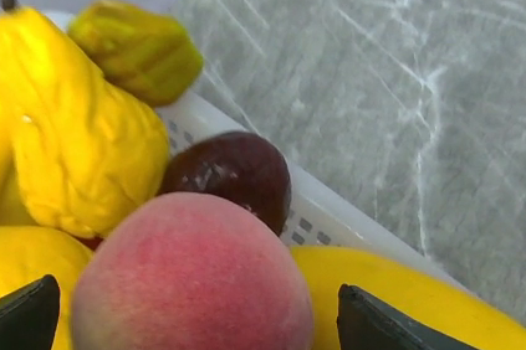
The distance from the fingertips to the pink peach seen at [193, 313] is 3 cm.
